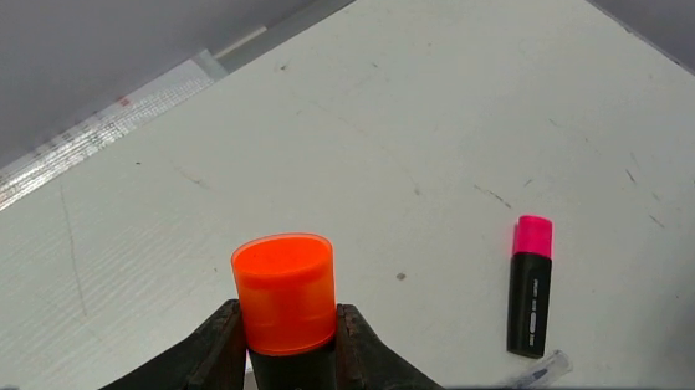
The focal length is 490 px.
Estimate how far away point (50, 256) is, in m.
0.321
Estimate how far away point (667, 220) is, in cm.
39.8
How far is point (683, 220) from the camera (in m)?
0.400
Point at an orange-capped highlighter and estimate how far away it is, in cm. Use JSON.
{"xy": [284, 273], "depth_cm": 12.2}
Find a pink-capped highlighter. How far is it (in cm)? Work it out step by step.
Location: (532, 249)
Edges: (509, 284), (548, 287)
Apparent size = √((548 - 509)² + (287 - 284)²) = 39 px
True size ≈ 2.6 cm
Distance = focal length × true size / apparent size = 490 × 2.6 / 39 = 32.7 cm
